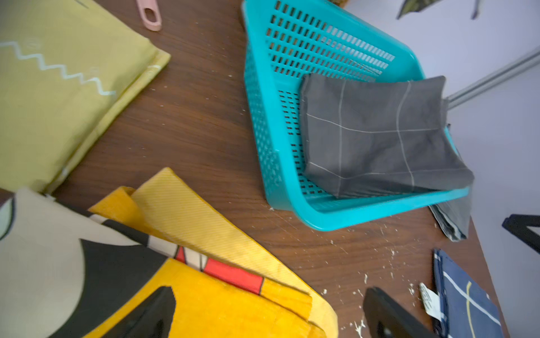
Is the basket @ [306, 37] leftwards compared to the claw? No.
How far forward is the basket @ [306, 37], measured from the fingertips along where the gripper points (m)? 0.255m.
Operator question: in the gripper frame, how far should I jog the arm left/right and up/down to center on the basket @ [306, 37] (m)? 0.052m right; 0.130m up.
